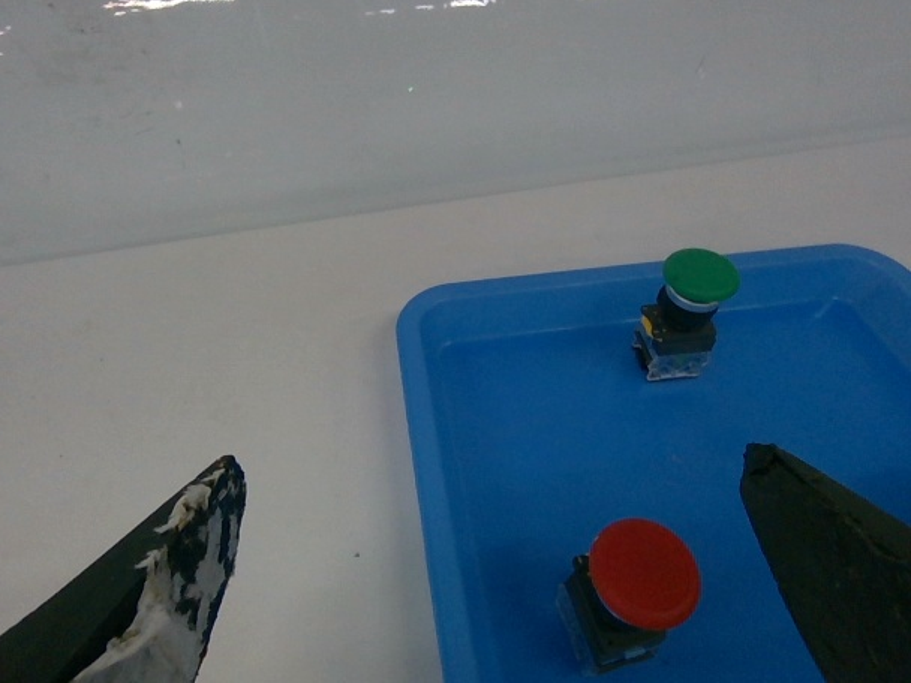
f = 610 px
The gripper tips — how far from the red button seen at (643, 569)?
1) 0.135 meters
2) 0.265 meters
1
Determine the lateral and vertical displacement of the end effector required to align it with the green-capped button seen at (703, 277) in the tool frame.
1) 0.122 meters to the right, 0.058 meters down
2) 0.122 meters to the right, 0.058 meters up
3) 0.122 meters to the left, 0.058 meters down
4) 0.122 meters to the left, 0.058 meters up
1
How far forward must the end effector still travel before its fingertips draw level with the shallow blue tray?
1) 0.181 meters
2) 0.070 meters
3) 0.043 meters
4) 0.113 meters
1
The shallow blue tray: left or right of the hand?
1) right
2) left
1
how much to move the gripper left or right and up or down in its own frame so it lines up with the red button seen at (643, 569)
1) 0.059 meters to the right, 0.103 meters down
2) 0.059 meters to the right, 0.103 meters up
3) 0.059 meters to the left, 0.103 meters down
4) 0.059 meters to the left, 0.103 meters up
1
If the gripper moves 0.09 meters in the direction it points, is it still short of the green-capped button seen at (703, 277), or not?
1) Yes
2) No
1
